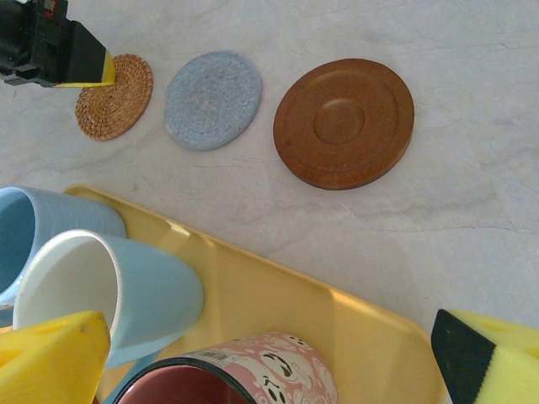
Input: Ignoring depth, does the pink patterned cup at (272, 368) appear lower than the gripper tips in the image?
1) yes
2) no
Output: 1
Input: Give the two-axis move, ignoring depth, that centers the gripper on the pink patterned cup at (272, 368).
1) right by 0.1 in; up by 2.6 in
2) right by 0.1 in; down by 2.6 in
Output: 2
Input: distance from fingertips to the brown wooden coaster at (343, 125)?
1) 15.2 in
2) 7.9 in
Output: 2
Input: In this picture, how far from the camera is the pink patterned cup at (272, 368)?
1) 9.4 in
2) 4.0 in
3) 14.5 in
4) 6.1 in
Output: 4
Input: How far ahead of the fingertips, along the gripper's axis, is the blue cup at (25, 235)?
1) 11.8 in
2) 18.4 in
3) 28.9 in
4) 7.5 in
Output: 4
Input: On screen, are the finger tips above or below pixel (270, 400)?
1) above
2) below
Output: 1
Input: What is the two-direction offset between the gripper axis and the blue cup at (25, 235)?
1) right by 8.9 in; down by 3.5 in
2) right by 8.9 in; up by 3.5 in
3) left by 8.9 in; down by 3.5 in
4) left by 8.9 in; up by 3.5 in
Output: 3
